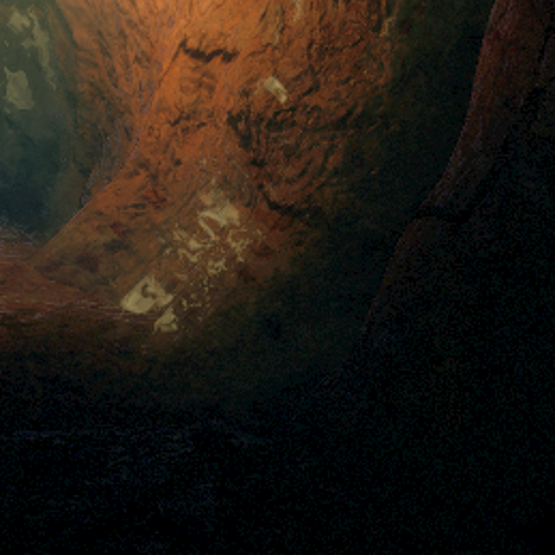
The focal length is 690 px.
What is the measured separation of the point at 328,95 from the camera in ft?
15.5

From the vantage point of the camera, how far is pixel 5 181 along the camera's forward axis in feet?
36.6

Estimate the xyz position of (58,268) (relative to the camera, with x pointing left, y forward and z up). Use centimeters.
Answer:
(217, 654, 9)

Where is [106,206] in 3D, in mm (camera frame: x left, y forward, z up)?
(1747, 6719, 721)

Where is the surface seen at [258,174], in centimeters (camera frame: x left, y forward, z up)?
(17, 528, 80)

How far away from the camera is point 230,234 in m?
5.50

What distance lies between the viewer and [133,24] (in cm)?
797

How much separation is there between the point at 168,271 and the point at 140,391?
210 centimetres

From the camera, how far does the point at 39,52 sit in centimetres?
1064

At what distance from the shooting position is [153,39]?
24.9ft

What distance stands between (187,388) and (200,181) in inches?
102

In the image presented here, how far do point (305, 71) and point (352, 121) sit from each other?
608 mm

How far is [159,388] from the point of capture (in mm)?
3953

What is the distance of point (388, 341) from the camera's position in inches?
139

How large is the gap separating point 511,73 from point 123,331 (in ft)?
8.84

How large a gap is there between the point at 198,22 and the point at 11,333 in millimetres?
3918

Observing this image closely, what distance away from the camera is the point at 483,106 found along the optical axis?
12.6ft
